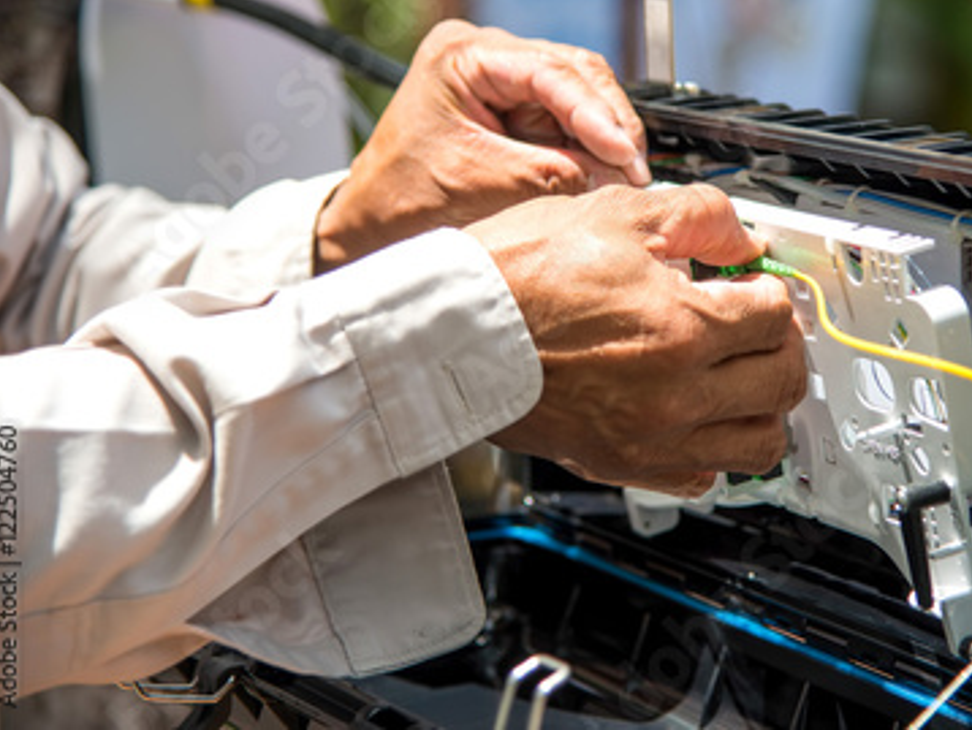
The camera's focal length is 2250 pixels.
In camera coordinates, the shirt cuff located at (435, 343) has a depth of 96.7 cm.
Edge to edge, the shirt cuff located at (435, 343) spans 7.3 cm.
